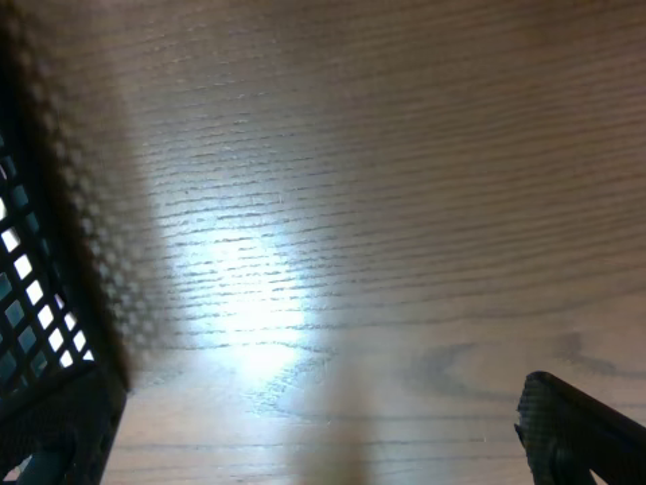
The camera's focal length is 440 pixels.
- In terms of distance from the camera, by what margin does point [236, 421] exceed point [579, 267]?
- 4.3 cm
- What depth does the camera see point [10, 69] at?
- 17.5 cm
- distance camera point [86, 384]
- 8.8 cm
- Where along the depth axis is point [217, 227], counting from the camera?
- 20.7 cm
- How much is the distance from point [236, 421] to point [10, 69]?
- 21.3 cm
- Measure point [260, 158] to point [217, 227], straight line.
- 4.0 cm
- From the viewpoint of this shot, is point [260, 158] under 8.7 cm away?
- no
